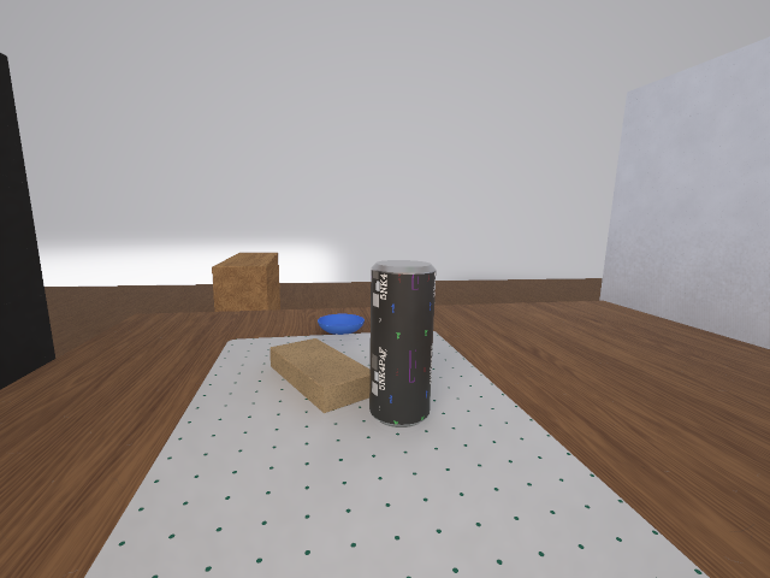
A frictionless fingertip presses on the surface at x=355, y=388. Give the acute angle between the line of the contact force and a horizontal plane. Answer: 0 degrees
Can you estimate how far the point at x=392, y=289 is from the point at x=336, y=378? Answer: 11.3 cm
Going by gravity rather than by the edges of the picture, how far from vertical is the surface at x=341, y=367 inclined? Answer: 90 degrees
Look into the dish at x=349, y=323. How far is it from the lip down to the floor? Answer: 1.4 cm
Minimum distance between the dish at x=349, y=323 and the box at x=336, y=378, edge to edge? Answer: 7.7 cm
